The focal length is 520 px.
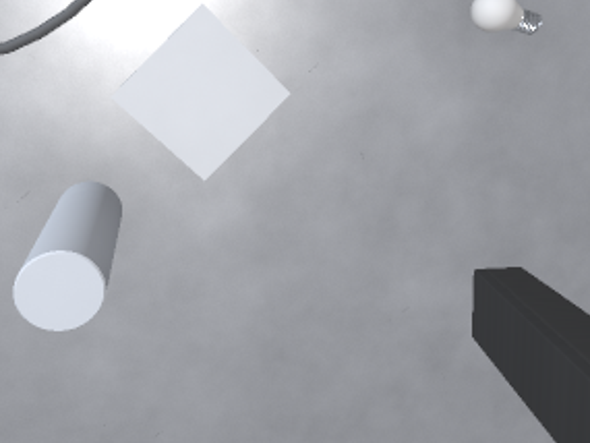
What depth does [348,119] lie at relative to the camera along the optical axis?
276 mm

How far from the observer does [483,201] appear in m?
0.317

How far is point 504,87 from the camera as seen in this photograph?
0.291 metres

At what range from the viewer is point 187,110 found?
0.820 feet

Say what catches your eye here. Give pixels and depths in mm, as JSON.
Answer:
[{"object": "bulb", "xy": [502, 13], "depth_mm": 250}, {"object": "tile", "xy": [201, 94], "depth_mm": 248}, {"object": "cylinder", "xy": [71, 259], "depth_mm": 186}]

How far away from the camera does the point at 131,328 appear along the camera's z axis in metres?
0.292

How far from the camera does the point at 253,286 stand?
30.1 cm

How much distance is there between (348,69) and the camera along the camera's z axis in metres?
0.265
